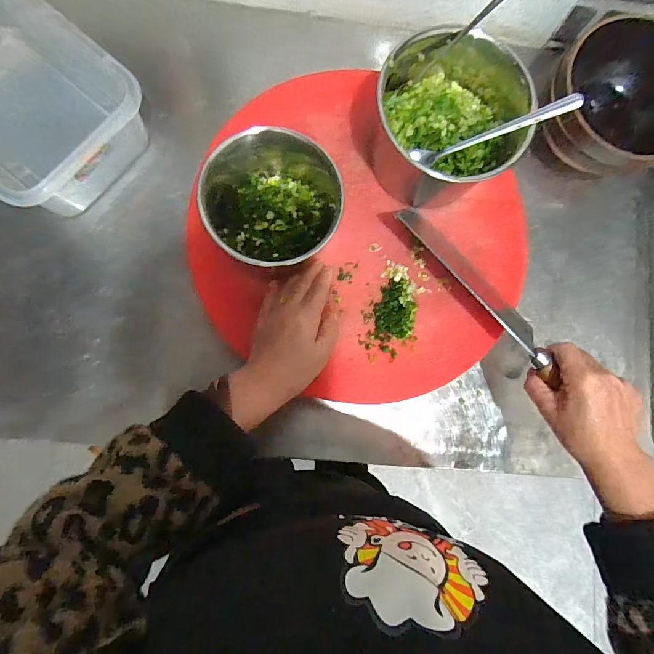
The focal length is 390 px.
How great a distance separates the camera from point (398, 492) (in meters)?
1.21

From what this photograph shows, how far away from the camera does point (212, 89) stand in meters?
0.65

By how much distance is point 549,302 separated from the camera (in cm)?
52.9

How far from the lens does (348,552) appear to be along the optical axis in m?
0.22

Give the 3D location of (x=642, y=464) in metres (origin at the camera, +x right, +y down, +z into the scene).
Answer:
(0.275, 0.120, 0.341)

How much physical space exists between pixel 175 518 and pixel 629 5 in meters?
0.77

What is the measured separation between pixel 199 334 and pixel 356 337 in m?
0.21

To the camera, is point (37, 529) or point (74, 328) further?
point (74, 328)

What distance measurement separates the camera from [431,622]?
188 millimetres

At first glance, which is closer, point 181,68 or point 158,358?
point 158,358

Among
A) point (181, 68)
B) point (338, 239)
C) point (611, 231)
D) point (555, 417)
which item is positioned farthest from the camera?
point (181, 68)

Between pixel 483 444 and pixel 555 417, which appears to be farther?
pixel 483 444

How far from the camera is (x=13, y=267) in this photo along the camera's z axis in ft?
1.55

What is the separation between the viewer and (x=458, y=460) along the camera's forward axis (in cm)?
49.2

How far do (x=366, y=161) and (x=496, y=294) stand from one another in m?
0.23

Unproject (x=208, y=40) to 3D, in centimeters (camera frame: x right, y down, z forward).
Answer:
(-18.3, -44.1, 60.3)

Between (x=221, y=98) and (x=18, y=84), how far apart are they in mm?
278

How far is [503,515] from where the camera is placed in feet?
4.08

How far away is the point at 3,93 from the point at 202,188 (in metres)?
0.36

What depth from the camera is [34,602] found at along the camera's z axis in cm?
22.1

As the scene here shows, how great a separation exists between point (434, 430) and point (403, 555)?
0.28 metres

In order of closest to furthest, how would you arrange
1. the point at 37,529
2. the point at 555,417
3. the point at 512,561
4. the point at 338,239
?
the point at 37,529 → the point at 555,417 → the point at 338,239 → the point at 512,561

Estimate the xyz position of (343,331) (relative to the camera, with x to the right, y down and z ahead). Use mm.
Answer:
(20, 5, 453)
